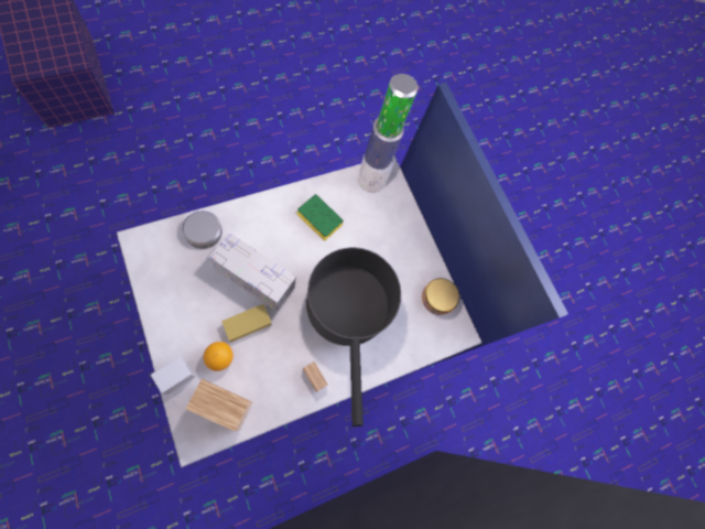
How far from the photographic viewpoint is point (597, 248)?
2.13m

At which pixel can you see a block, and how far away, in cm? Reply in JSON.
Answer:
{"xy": [219, 405], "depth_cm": 87.0}

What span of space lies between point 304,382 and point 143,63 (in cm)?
182.7

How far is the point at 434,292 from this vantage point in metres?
1.07

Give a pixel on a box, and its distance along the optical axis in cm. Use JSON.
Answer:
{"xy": [173, 376], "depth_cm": 91.5}

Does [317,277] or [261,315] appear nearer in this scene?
[261,315]

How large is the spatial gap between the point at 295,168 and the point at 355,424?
142.0 centimetres

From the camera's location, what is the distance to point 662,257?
217.0cm

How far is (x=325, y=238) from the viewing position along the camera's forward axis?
3.584ft

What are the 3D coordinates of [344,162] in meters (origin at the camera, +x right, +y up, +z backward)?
(-0.038, 0.464, -2.086)

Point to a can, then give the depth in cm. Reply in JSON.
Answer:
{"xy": [397, 105], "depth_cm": 85.6}

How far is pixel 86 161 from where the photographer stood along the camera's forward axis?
1.91 metres

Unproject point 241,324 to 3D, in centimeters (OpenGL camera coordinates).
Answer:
(-23.9, -12.9, -98.8)

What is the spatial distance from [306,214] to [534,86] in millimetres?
1869

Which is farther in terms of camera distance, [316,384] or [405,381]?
[405,381]

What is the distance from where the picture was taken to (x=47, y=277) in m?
1.74

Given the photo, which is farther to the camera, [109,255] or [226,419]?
[109,255]

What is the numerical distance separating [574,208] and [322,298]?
1631mm

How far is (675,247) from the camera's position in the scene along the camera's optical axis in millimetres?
2199

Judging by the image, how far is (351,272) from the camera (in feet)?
3.58

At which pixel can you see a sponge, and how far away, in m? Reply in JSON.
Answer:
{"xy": [320, 217], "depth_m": 1.093}
